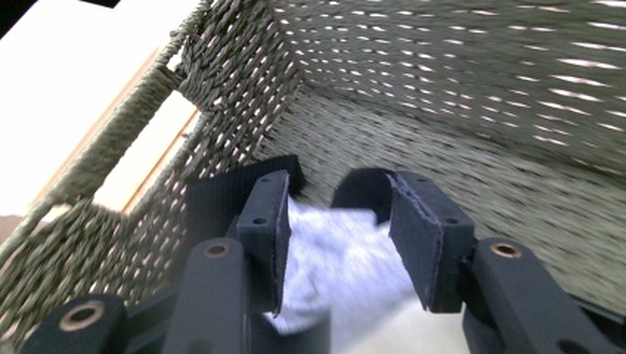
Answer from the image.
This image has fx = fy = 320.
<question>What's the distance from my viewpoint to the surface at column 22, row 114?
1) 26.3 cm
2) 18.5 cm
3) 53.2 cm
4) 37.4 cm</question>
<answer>4</answer>
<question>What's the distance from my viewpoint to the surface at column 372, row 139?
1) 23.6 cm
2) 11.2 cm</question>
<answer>1</answer>
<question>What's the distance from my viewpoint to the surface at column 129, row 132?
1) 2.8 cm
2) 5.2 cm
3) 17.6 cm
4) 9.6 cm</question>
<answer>3</answer>
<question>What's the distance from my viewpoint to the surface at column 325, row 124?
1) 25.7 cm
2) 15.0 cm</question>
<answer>1</answer>
